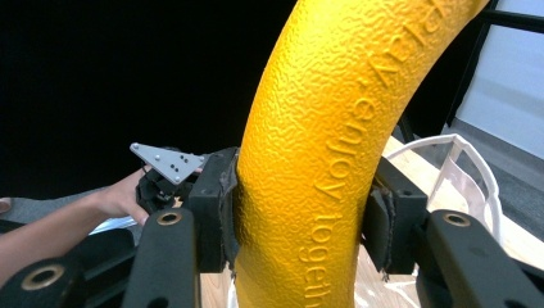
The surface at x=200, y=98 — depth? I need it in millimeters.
1172 millimeters
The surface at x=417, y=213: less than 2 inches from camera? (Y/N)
N
